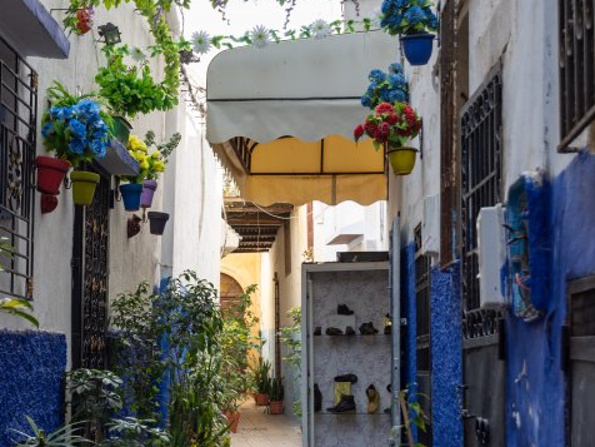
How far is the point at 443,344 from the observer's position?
6884 millimetres

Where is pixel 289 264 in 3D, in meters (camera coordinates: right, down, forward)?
(-0.20, 0.99, 29.17)

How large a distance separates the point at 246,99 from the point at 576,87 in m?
6.59

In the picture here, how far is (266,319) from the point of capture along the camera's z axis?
32.5 metres

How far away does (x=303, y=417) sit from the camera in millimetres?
11281

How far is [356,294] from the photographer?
1154 centimetres

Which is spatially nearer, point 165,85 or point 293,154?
point 165,85

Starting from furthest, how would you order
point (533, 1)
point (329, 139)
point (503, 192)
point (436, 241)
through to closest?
point (329, 139), point (436, 241), point (503, 192), point (533, 1)

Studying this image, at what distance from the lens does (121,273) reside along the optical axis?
36.2 ft

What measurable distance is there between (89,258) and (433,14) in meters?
3.47

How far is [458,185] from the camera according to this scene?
20.0 ft

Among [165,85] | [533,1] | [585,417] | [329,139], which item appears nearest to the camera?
[585,417]

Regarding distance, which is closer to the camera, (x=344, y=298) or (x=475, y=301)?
(x=475, y=301)

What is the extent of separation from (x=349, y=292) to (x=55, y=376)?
417 cm

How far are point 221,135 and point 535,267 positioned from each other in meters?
6.03

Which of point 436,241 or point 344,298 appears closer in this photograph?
point 436,241

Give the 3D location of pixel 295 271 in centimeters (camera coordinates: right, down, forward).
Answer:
(-5, 110, 2807)

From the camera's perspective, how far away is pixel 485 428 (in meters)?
5.00

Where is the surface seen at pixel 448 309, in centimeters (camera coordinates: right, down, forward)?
(80, 46, 656)

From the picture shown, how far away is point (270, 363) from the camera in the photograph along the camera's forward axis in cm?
3071

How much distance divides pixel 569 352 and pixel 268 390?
24923 millimetres

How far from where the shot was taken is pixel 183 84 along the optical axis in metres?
15.3

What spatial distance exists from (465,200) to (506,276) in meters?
1.67
